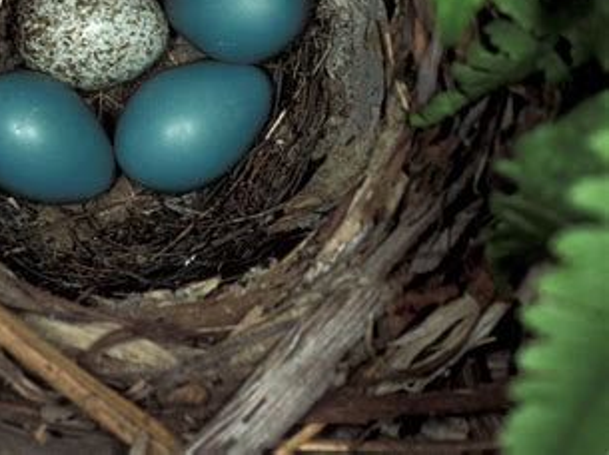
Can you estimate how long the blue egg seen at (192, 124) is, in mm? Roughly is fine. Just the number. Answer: 24
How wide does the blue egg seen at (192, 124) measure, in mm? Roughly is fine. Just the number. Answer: 17
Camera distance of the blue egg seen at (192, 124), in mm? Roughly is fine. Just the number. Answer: 256
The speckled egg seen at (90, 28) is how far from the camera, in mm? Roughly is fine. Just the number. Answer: 261
